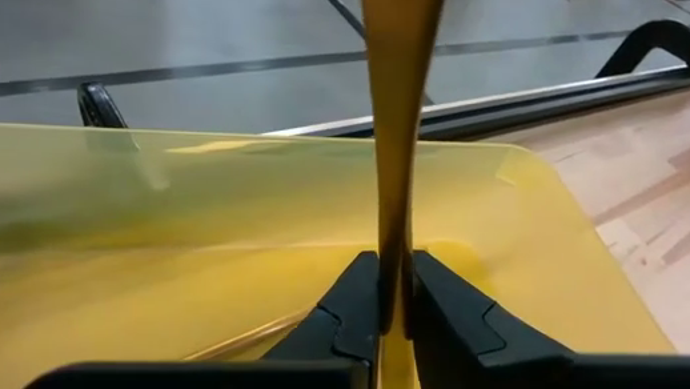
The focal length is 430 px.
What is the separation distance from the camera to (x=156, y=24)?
180.8 centimetres

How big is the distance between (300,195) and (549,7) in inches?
129.94

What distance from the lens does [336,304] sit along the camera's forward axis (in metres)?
0.075

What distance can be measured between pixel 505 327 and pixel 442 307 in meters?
0.011

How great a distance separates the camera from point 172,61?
5.511 feet

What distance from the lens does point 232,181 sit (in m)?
0.193

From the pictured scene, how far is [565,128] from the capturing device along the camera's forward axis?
338 millimetres

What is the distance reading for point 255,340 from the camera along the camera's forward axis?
0.175 metres

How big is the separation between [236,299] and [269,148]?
0.219 feet

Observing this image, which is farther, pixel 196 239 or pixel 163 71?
pixel 163 71

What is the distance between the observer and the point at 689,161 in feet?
1.146

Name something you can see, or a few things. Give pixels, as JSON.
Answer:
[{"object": "gold-tan utensil", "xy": [397, 103]}]

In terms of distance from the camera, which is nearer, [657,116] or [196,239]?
[196,239]

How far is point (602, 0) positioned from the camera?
3195 millimetres

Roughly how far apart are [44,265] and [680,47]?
1.962 ft

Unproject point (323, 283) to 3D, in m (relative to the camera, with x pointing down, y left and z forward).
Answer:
(0.041, 0.010, 0.200)

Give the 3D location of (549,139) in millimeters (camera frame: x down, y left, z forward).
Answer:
(-42, -155, 324)
